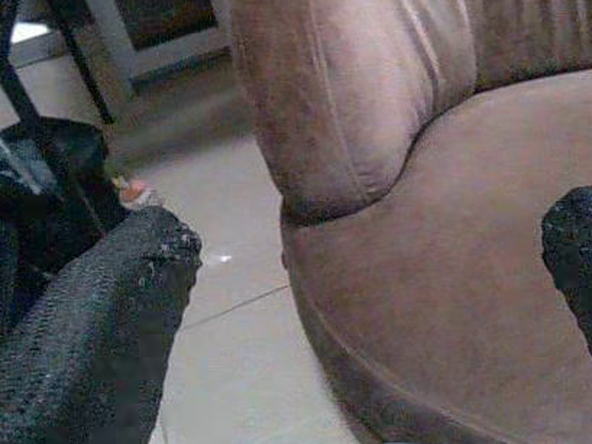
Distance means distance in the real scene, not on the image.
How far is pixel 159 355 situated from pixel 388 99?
1.841ft

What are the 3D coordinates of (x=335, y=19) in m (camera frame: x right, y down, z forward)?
(0.037, -0.193, 0.554)

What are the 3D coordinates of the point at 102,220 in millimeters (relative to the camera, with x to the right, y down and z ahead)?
(-393, -4, 1220)

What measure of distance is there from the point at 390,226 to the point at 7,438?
0.58 meters

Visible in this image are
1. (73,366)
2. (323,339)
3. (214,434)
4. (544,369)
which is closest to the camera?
(73,366)

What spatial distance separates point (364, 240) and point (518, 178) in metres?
0.18

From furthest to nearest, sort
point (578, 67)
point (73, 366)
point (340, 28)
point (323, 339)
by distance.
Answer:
point (578, 67), point (323, 339), point (340, 28), point (73, 366)

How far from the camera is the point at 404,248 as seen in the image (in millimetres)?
598

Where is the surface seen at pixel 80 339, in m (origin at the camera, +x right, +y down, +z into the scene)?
(-0.024, 0.013, 0.069)

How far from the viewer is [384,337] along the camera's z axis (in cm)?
55.0

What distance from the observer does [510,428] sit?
1.572ft

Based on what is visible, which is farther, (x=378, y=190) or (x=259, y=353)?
(x=259, y=353)

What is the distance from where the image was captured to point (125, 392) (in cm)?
7.7

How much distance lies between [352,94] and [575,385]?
32.4 cm

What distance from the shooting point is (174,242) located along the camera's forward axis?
9.6cm

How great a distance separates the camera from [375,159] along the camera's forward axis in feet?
2.04

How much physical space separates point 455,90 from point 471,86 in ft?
0.12

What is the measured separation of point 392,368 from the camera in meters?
0.54

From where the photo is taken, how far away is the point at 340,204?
0.64 metres

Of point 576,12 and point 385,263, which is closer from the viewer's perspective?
point 385,263

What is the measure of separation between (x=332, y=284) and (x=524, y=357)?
7.99 inches

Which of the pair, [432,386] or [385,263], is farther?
[385,263]

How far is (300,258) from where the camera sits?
662 millimetres
